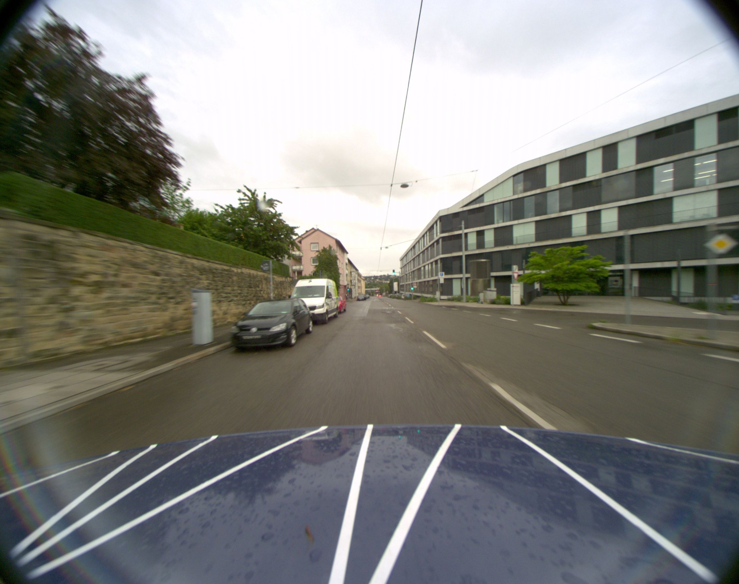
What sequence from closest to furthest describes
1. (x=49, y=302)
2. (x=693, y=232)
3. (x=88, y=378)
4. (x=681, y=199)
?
(x=88, y=378) → (x=49, y=302) → (x=693, y=232) → (x=681, y=199)

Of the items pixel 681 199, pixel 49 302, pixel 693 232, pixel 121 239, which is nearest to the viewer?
pixel 49 302

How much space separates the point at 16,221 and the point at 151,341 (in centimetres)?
431

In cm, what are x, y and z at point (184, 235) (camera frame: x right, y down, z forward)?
(-795, -251, 1106)

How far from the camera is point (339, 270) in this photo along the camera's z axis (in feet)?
168

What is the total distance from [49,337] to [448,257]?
4403 centimetres

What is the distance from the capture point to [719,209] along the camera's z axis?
972 inches

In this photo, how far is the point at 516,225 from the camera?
36.8 meters

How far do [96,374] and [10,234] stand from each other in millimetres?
3504

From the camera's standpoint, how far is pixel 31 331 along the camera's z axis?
568cm

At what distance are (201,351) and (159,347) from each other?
1.70 m

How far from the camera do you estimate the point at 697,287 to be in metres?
25.8

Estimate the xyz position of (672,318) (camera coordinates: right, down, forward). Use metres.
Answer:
(19.30, 1.51, 16.60)

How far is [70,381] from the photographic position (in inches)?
198

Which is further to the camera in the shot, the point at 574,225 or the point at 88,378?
the point at 574,225

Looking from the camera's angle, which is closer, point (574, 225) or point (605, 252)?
point (605, 252)

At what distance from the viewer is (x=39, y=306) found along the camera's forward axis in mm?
5834

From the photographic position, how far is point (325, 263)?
5081 centimetres

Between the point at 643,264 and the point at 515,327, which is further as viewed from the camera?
the point at 643,264

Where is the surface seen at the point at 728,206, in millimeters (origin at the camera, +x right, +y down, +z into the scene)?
(33492, -8270, 24338)

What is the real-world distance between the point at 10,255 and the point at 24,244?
349mm

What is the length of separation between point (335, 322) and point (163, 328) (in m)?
7.98

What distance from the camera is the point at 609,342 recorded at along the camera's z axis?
28.6 feet
